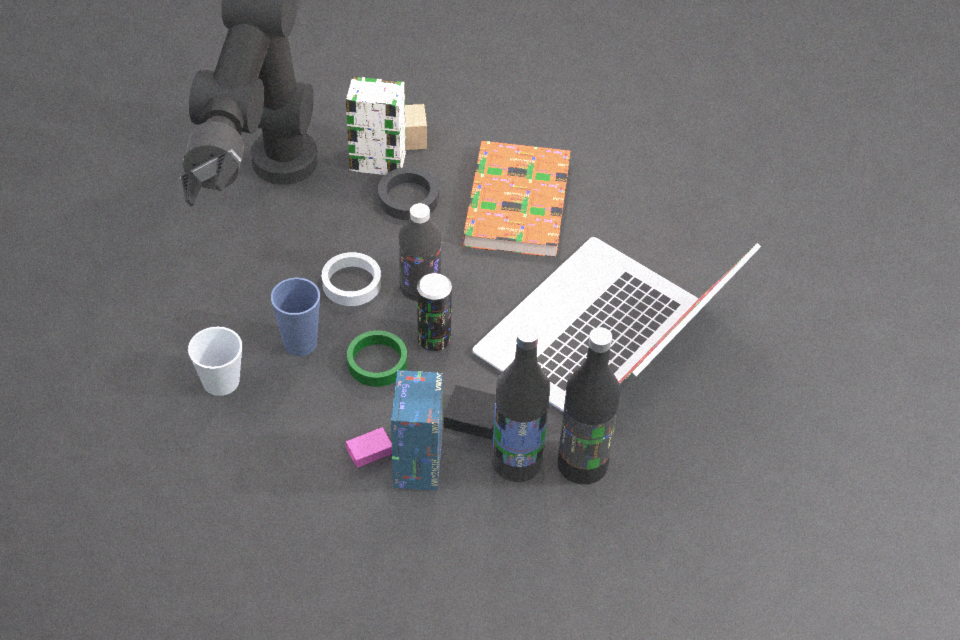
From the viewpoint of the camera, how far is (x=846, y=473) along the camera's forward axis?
2225 mm

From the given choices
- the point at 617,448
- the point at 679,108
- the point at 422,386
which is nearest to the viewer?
the point at 422,386

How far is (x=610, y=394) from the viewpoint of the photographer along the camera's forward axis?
2.055 m

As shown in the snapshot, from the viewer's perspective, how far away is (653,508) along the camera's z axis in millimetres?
2176

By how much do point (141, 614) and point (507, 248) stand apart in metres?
0.859

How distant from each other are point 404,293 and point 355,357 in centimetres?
14.9

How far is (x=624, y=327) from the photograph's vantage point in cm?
237.9

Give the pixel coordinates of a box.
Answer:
(471,412)

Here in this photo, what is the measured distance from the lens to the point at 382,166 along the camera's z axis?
2588 millimetres

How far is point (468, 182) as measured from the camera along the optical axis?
8.523ft

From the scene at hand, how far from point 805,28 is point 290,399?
1306mm

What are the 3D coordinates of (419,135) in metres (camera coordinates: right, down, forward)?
(-0.107, -0.326, 2.622)

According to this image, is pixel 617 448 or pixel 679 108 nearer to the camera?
pixel 617 448

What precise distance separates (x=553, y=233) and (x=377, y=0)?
0.721 meters

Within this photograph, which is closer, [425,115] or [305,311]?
[305,311]

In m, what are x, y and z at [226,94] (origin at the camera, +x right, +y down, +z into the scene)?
(-0.395, -0.352, 2.318)

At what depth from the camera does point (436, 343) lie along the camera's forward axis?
7.656 ft

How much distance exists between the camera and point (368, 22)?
287.0 centimetres
